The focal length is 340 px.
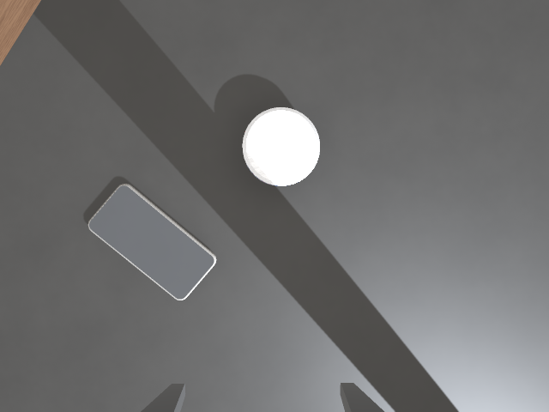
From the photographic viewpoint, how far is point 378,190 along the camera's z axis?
1.356 ft

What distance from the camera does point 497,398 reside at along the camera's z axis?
43.8 cm

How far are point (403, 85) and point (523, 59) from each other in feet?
0.498

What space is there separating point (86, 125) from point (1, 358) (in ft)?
0.945

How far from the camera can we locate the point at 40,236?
39.3cm

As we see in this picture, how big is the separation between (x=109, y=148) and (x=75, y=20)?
14.6 centimetres

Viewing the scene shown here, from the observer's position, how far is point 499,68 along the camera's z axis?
1.357 feet

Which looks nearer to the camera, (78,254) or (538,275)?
(78,254)

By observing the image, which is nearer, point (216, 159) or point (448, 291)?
point (216, 159)

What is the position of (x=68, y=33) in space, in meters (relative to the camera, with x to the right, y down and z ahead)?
(-0.231, -0.193, 0.383)

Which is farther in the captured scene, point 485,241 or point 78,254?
point 485,241

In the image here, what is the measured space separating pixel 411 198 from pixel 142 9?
1.249 feet

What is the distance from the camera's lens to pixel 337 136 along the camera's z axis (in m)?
0.407

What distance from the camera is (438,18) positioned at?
1.331 feet

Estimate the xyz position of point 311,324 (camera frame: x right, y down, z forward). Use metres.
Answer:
(0.046, 0.144, 0.418)

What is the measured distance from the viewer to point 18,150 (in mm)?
387

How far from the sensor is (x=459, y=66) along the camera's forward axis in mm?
411
